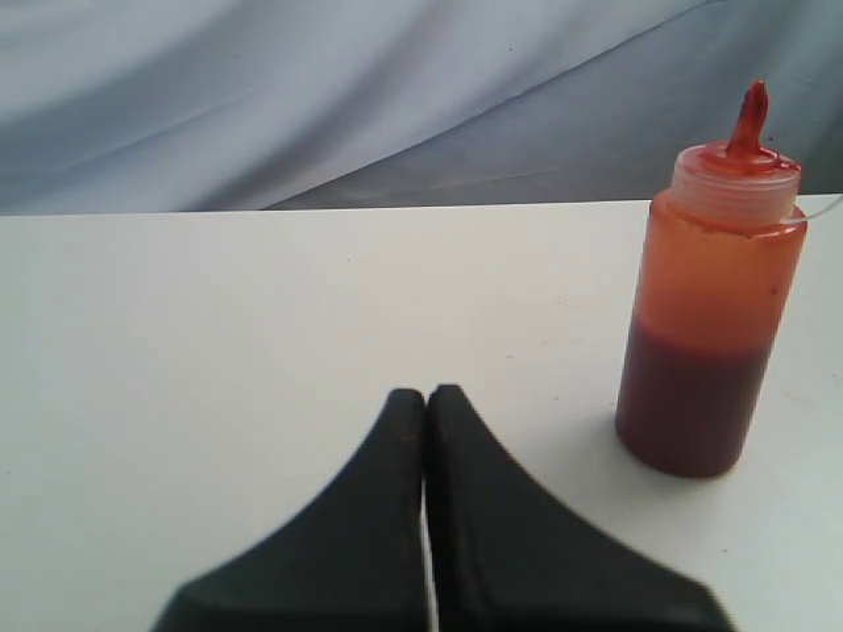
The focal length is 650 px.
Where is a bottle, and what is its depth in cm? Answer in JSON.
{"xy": [709, 310], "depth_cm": 31.1}
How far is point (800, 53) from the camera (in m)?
1.110
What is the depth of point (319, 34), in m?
1.031
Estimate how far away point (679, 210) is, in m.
0.310
